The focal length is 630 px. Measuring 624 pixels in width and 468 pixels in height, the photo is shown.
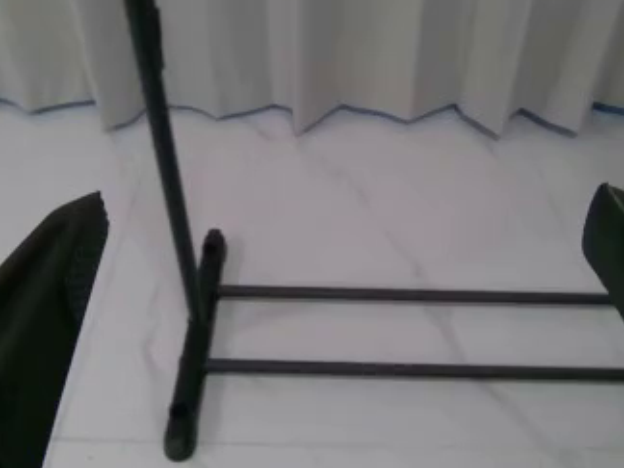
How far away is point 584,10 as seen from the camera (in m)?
1.225

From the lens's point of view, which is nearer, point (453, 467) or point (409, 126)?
point (453, 467)

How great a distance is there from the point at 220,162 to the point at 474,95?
1.866 feet

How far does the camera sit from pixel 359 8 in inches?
49.56

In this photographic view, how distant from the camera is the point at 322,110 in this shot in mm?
1377

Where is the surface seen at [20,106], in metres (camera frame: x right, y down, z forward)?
(-0.673, -0.294, 1.415)

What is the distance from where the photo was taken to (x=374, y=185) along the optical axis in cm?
124.7

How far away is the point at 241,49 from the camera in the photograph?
1301mm

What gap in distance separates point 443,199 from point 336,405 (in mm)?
510

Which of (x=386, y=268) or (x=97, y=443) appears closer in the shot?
(x=97, y=443)

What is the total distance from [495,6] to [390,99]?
284 millimetres

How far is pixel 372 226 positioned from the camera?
3.810ft

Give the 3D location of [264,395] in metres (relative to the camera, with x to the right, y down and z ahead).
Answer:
(-0.067, 0.231, 0.893)

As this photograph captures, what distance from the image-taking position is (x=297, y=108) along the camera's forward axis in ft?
4.338

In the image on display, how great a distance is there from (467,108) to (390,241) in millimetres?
443

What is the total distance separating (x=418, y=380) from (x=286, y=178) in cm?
51.7

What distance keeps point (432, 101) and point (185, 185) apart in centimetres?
56.9

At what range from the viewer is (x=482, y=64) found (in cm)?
131.3

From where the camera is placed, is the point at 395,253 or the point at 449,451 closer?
the point at 449,451

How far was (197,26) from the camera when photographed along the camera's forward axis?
1257 mm

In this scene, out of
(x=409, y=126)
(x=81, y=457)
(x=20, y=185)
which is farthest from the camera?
(x=409, y=126)

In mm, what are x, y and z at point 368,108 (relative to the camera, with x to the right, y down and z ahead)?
(129, -283, 1408)

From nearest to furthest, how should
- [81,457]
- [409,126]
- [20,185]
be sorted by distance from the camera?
[81,457], [20,185], [409,126]
